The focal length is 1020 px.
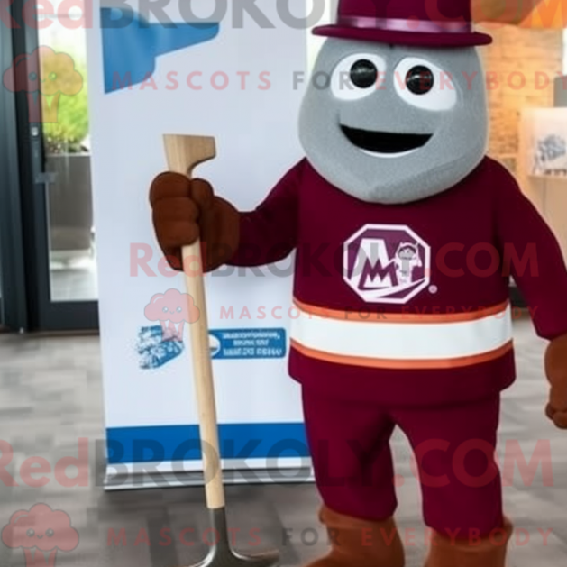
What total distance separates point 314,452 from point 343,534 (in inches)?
8.3

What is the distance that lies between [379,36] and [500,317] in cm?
65

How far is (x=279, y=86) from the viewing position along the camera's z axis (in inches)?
119

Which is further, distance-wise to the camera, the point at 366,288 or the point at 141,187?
the point at 141,187

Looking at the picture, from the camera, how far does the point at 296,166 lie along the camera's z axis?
7.80 feet

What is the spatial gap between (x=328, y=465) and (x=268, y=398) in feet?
2.93

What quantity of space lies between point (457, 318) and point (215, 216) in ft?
1.85

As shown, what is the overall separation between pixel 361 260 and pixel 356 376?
25cm

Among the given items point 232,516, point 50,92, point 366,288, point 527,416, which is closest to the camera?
point 366,288

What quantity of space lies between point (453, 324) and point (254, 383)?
3.78ft

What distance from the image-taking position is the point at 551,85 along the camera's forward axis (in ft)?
20.1

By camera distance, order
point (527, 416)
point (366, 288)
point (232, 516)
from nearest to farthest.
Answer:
point (366, 288)
point (232, 516)
point (527, 416)

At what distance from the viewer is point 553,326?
2126 millimetres

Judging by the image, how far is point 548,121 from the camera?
6182 millimetres

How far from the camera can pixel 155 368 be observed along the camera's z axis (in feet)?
10.3

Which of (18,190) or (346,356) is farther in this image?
(18,190)

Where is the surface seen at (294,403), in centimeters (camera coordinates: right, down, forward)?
(3, 37, 317)

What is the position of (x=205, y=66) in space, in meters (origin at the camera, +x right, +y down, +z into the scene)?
(-0.23, -0.64, 3.00)

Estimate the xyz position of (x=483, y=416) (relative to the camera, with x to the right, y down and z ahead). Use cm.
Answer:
(43, 28, 217)

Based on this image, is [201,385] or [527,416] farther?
[527,416]

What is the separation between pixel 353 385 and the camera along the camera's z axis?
7.07ft

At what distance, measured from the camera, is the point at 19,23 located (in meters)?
5.40

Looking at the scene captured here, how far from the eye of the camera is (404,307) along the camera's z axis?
2.11 metres
